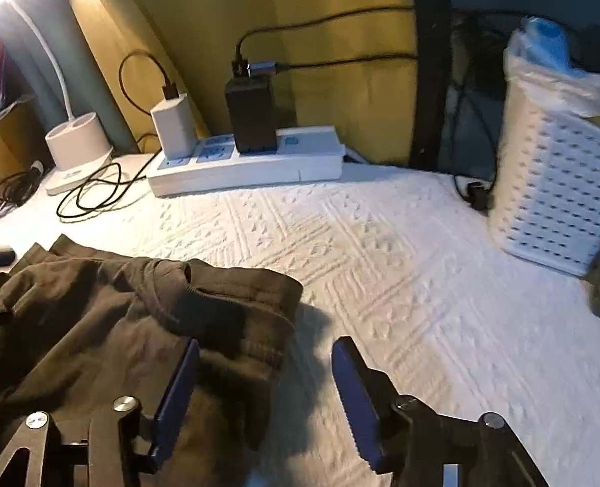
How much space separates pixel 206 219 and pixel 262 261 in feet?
0.237

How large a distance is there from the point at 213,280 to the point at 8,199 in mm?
419

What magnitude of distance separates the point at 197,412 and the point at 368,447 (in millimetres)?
79

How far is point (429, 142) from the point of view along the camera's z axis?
0.260 m

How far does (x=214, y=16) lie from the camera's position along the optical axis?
22.6 centimetres

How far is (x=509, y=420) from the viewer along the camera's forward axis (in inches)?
4.42

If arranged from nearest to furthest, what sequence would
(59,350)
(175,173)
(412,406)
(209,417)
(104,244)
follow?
(412,406) → (209,417) → (59,350) → (104,244) → (175,173)

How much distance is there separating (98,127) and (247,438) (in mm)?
423

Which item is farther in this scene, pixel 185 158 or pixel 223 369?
pixel 185 158

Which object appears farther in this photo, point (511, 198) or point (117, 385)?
point (511, 198)

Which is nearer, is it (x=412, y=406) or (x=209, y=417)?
(x=412, y=406)

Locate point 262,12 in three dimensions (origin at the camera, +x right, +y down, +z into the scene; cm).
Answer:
(-2.6, -21.1, 22.1)

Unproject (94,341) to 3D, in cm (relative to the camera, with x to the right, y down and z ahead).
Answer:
(-12.0, 5.6, 14.6)

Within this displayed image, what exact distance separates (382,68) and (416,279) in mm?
166

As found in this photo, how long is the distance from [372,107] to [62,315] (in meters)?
0.292

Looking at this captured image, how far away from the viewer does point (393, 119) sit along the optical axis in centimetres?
25.3

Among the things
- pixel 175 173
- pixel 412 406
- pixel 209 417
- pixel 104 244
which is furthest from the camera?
pixel 175 173

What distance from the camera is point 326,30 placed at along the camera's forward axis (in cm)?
21.0

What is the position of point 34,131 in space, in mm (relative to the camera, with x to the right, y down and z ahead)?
(-427, -200, 344)

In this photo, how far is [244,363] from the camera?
0.133m

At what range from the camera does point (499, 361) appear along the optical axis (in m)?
0.137

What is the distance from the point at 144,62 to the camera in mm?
247

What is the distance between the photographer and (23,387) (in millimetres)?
113
